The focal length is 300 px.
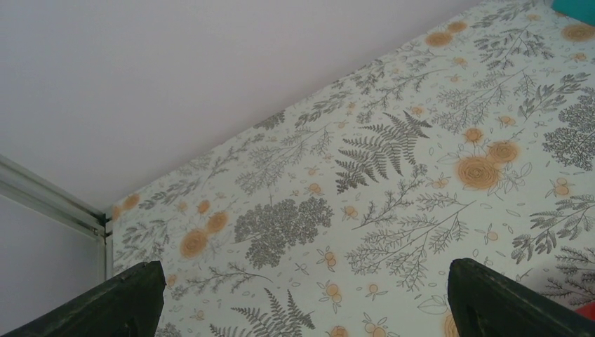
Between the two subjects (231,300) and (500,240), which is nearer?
(500,240)

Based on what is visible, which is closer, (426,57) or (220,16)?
(220,16)

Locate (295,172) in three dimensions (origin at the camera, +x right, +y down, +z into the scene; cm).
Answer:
(-0.4, 0.6, 42.4)

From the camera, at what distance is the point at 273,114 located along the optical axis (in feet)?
1.720

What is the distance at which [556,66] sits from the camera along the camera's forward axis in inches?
15.80

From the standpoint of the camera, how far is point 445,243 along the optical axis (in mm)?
314

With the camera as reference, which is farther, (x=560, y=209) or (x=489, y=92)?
(x=489, y=92)

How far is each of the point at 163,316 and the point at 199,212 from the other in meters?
0.137

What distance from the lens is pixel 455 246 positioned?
310 millimetres

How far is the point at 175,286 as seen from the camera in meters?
0.374

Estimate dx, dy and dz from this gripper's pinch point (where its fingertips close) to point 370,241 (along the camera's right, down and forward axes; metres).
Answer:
(0.078, 0.048, 0.243)

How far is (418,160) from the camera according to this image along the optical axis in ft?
1.244

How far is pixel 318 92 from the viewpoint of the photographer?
1.665 ft

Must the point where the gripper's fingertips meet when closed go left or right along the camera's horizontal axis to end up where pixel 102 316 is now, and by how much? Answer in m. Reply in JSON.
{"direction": "left", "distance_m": 0.047}

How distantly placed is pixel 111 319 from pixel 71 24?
38.7cm

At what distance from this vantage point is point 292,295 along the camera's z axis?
329 millimetres

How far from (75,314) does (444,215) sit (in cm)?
33.9

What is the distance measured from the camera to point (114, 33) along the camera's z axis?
35.6 cm

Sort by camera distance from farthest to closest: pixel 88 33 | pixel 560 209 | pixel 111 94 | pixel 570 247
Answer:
pixel 111 94 → pixel 88 33 → pixel 560 209 → pixel 570 247

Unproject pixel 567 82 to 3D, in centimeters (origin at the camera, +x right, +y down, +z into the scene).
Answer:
(34.2, -10.8, 38.1)

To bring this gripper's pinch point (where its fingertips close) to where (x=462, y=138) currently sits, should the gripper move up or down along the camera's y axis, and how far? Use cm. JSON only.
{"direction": "up", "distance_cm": 7.1}

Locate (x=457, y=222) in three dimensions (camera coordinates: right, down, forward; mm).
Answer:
(169, 59, 322)

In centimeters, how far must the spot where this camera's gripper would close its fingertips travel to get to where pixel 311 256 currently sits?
26.1

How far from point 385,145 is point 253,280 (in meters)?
0.239

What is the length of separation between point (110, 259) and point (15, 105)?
0.765 ft

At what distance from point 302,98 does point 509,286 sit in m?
0.483

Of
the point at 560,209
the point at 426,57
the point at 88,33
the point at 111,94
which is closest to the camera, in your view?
the point at 560,209
